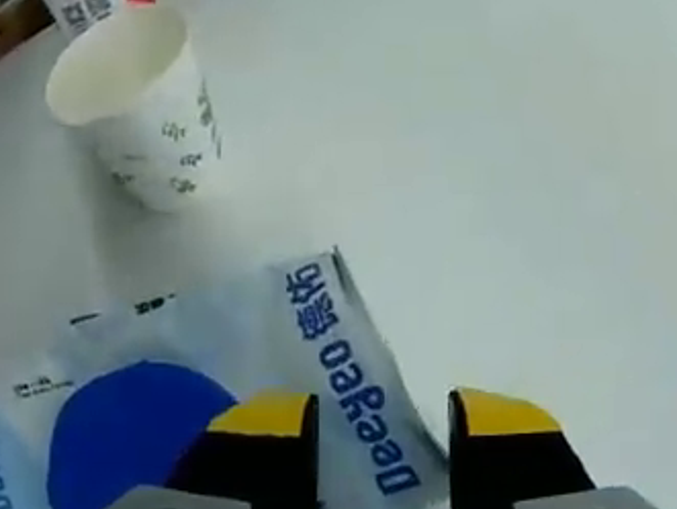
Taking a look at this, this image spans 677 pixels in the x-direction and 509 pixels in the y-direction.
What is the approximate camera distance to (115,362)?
16.2cm

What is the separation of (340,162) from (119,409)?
152 mm

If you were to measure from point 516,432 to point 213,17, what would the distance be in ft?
1.051

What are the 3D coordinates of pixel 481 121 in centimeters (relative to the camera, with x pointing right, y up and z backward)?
(7.5, 6.9, -21.2)

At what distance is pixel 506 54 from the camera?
0.235 m

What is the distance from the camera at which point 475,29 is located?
0.247 m

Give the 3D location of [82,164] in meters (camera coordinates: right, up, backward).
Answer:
(-0.157, 0.050, -0.227)

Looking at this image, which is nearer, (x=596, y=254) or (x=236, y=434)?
(x=236, y=434)

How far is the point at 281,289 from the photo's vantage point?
0.547 ft

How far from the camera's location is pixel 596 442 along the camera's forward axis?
13.8 centimetres

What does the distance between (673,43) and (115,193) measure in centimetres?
40.6

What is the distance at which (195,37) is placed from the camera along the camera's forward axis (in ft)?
0.886

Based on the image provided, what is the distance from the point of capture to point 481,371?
0.158 m

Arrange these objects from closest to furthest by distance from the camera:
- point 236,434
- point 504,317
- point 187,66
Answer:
point 236,434
point 187,66
point 504,317

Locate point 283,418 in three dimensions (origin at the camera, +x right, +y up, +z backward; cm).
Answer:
(-1.3, -3.7, -9.4)

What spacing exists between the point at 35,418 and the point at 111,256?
90 millimetres

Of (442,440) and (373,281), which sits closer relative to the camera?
(442,440)

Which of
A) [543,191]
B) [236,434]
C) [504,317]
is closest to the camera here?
[236,434]

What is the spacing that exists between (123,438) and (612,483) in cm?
19.2

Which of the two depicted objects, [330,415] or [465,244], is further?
[465,244]

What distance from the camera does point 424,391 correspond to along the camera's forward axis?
0.157 m

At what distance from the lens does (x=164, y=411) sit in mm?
151

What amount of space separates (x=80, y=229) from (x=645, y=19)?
16.93 inches
